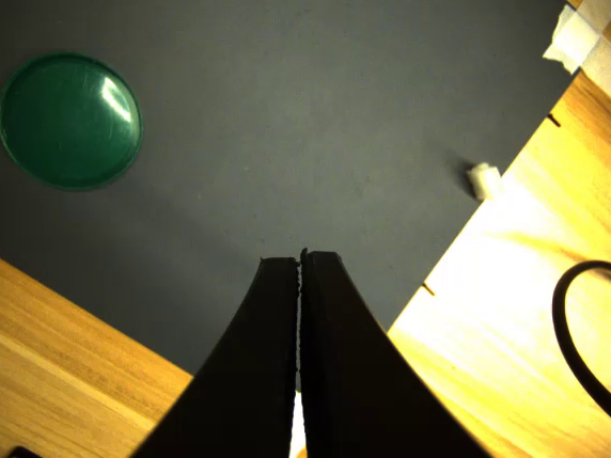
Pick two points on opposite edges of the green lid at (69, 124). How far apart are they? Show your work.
True size ≈ 7.2 cm
Edge pixels: (69, 53), (69, 188)
Size in the image = 188 - 53 = 135 px
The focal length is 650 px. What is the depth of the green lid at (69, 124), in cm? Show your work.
Depth = focal length · true size / size in the image = 650 · 7.2 / 135 = 34.7 cm
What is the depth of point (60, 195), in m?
0.358
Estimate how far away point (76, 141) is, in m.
0.356
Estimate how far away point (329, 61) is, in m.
0.372
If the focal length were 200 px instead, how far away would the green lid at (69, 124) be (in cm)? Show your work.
Depth = focal length · true size / size in the image = 200 · 7.2 / 135 = 10.7 cm
